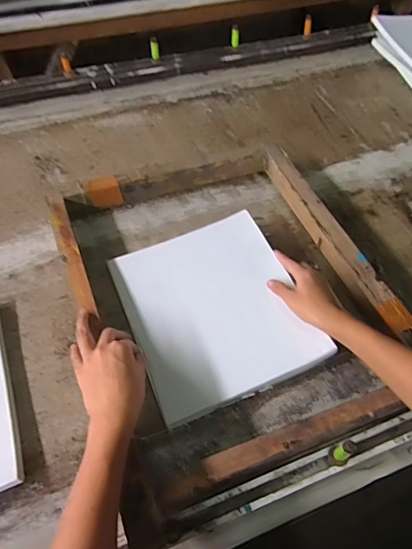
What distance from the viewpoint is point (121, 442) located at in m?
0.380

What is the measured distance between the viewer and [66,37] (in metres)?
1.208

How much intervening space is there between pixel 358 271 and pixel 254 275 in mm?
145

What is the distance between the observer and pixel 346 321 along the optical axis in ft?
1.525

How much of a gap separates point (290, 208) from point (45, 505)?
552 mm

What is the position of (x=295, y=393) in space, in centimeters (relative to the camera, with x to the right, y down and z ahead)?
(11.4, 15.2, 51.0)

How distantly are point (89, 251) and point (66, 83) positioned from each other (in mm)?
460

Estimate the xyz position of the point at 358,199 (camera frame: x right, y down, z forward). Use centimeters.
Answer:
(27.1, -13.0, 74.1)

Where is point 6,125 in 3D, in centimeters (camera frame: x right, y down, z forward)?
(-39.3, -29.1, 87.0)

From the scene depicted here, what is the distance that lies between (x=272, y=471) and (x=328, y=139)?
0.674 m

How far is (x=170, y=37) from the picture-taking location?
0.972 metres

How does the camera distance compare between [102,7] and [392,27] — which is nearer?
[392,27]

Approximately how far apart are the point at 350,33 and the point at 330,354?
925 mm

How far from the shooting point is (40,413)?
0.494 meters

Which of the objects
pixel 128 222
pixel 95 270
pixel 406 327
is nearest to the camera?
pixel 406 327

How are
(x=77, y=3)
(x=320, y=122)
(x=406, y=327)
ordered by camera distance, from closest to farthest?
1. (x=406, y=327)
2. (x=320, y=122)
3. (x=77, y=3)

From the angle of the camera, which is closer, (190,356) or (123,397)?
(123,397)

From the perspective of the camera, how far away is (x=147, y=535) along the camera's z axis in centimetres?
35.7

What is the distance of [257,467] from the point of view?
0.409m

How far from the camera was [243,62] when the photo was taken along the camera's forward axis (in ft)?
3.351

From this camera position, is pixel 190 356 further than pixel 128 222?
No

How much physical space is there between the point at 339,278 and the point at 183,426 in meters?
0.321

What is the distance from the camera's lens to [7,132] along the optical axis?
85.6cm
